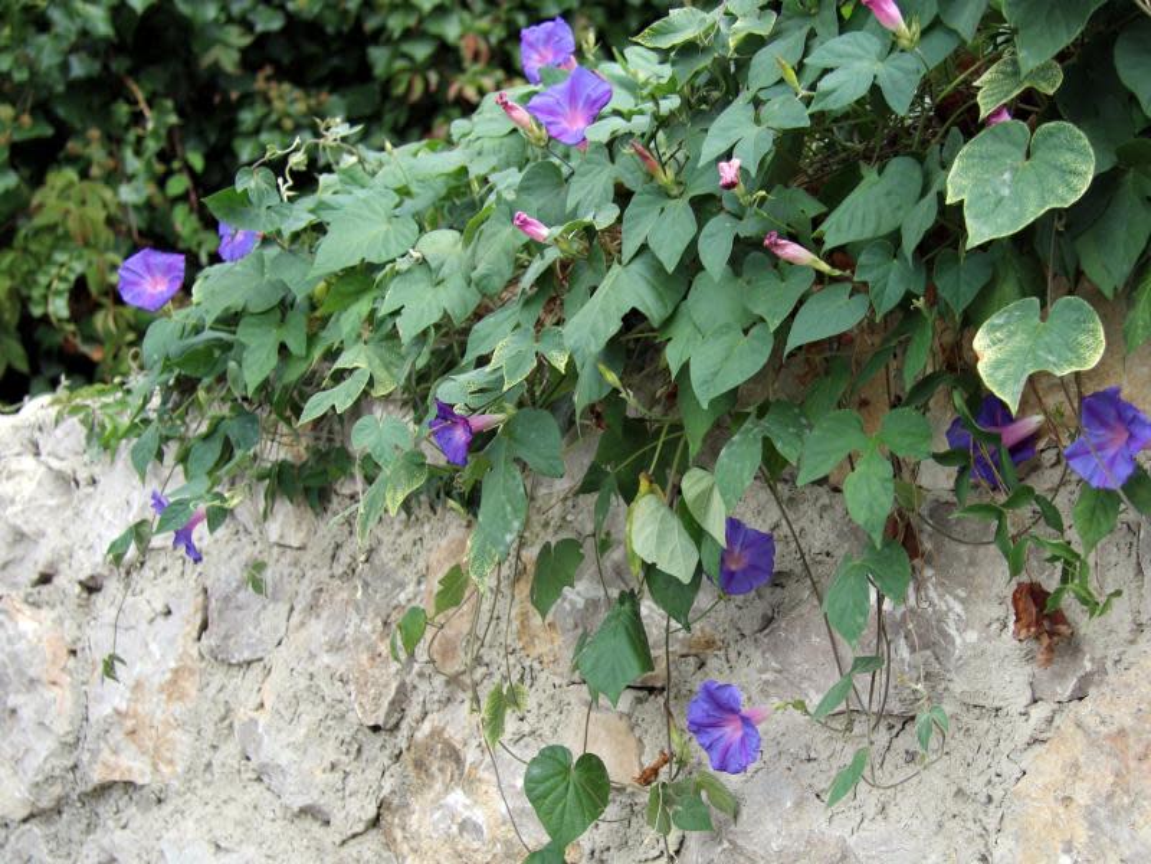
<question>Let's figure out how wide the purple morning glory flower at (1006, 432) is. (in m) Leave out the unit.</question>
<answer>0.071</answer>
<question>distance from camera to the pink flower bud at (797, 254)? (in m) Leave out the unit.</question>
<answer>1.585</answer>
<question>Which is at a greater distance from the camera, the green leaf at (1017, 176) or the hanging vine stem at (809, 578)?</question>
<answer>hanging vine stem</answer>
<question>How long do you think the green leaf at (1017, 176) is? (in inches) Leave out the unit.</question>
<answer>4.2</answer>
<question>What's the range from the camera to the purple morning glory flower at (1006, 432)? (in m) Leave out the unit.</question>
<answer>1.568</answer>
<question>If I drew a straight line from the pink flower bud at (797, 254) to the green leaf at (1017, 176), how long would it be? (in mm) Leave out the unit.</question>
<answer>197</answer>
